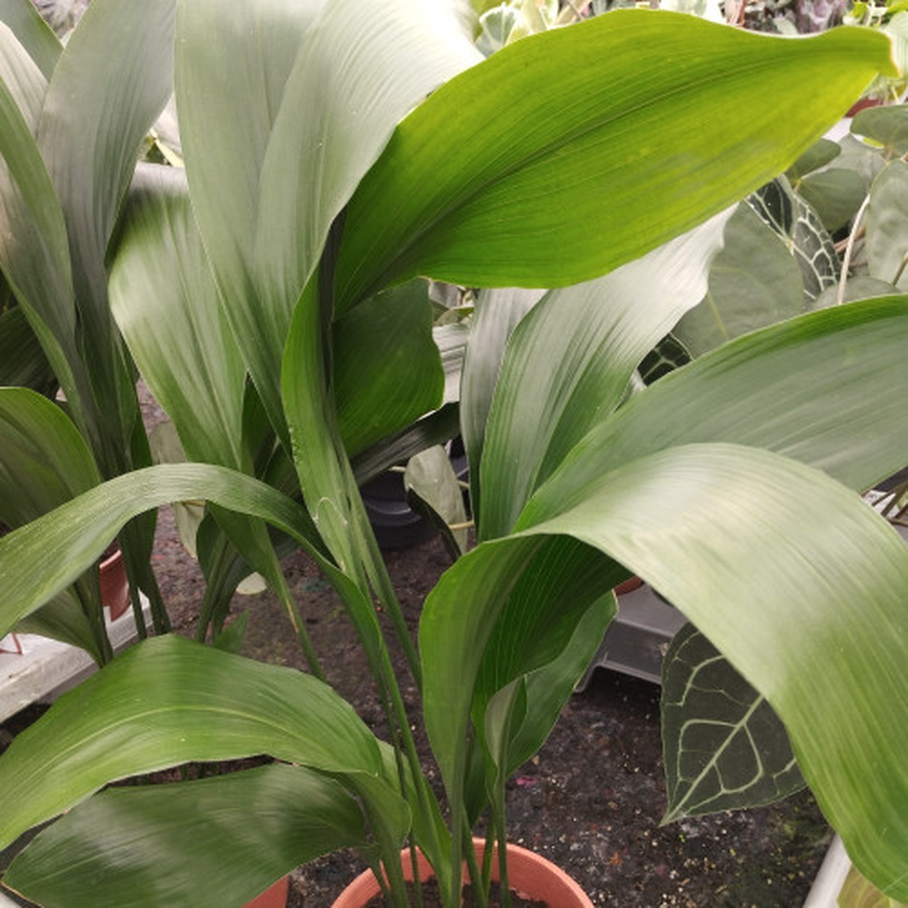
Camera-to-terracotta pot at pixel (115, 585) range? Answer: 1341 mm.
The surface at (779, 487) or the surface at (86, 224), which one's closer? Answer: The surface at (779, 487).
In this picture, how far from the camera is the glossy green leaf at pixel (594, 146)? Answer: 677 mm.
The surface at (213, 669): less than 600 mm from camera? Answer: No.
Please report the distance between the lens and the surface at (502, 217). Answer: 721 mm.
Based on this photo, what's the distance between the terracotta pot at pixel (115, 585) and the surface at (779, 487)? Answer: 885 mm.
